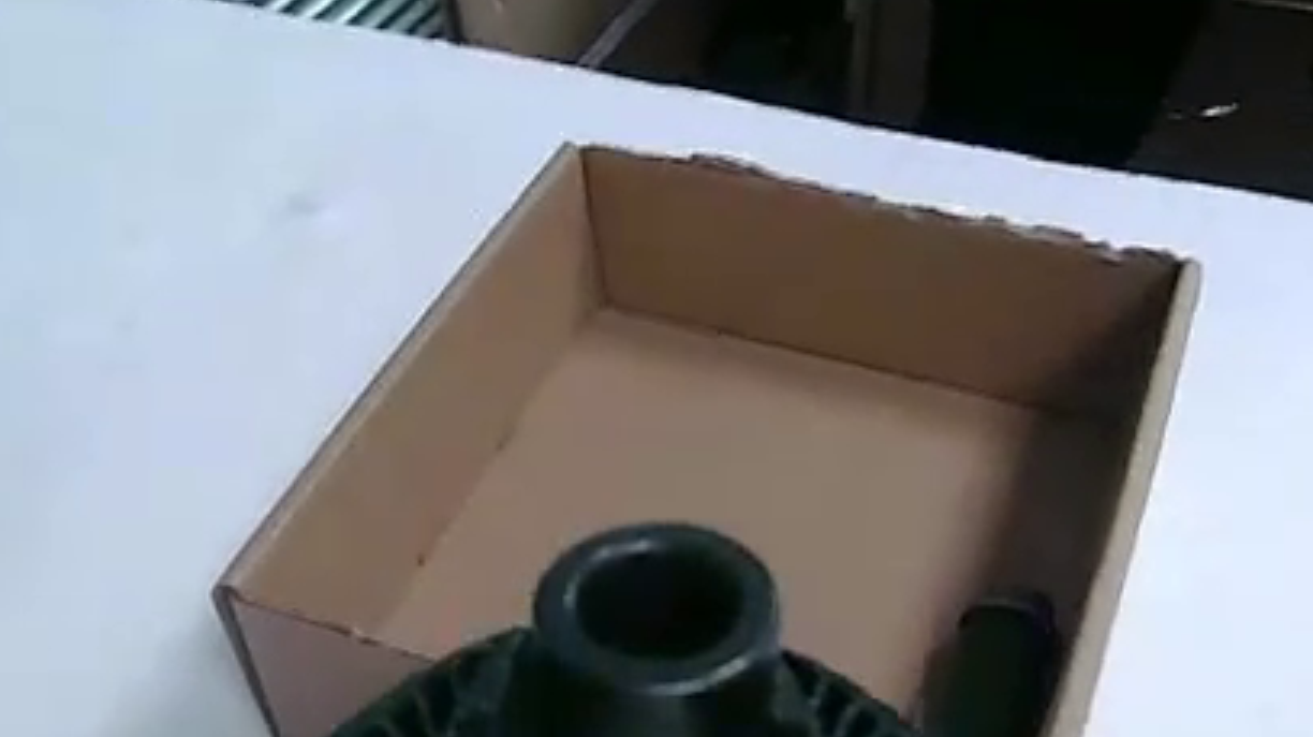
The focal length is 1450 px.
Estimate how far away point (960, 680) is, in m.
0.29
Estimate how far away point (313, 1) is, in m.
1.15
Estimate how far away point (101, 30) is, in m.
0.50
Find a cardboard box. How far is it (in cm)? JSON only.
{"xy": [912, 400], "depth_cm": 35.6}
